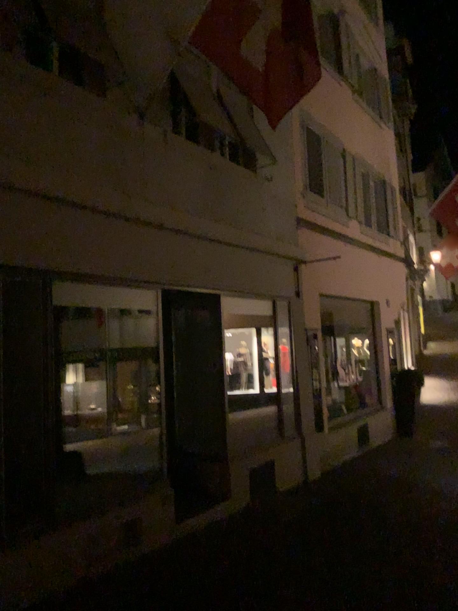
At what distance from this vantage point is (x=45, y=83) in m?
3.94

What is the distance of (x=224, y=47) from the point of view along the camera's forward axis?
4.29 metres

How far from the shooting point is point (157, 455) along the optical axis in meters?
4.67

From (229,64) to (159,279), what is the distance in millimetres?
1987

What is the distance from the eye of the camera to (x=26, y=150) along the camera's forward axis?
3699mm

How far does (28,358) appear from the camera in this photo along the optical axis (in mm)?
3621

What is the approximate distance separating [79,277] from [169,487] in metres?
2.10

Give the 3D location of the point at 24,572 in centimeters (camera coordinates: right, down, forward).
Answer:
(-137, 184, 341)

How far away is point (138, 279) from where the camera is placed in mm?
4621

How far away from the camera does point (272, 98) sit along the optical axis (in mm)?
3900

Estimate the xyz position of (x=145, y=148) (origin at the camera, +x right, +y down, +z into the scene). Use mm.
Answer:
(-795, -1453, 4891)

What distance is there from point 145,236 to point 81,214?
75 centimetres

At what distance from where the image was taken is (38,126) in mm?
3820

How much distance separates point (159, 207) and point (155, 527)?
9.60 feet

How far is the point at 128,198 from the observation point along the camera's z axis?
4594mm

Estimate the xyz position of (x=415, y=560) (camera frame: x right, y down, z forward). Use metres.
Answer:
(1.56, 2.19, 4.25)
